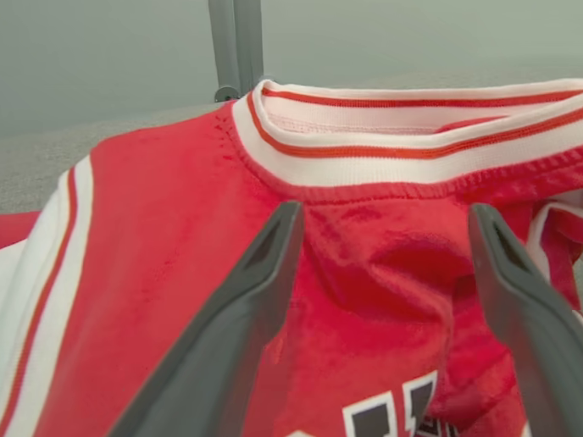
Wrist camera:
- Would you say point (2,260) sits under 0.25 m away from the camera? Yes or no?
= yes
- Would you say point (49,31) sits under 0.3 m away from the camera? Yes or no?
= no
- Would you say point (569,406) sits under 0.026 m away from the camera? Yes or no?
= no
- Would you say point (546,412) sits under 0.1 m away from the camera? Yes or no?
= yes
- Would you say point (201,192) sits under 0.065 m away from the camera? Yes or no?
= no
